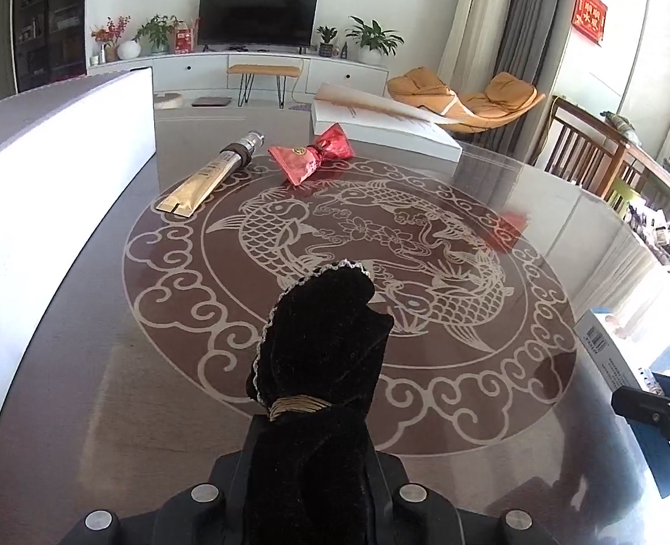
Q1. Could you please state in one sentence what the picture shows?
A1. The picture shows a gripper holding a black fabric item over a patterned dark table in a home living area.

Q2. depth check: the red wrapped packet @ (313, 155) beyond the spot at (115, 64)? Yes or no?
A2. No

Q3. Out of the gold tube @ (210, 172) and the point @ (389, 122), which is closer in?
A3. The gold tube is nearer.

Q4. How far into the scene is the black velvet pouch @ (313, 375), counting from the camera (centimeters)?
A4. It's 10.3 centimeters away.

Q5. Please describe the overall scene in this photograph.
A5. A black gripper holds a black velvety cloth item with pale trim above a dark, glossy table decorated with a circular fish and scroll design. A gold tube, a red wrapped item and several boxes rest on the table. Behind it is a bright living room with a white cabinet, a television, potted plants and tan seating.

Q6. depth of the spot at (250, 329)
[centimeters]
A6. The camera is 18.3 centimeters from the spot at (250, 329).

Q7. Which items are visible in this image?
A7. A black fabric item, a gold tube, a red wrapped item, boxes, a dark table, a television, a white cabinet, plants, tan seating, curtains and wooden chairs.

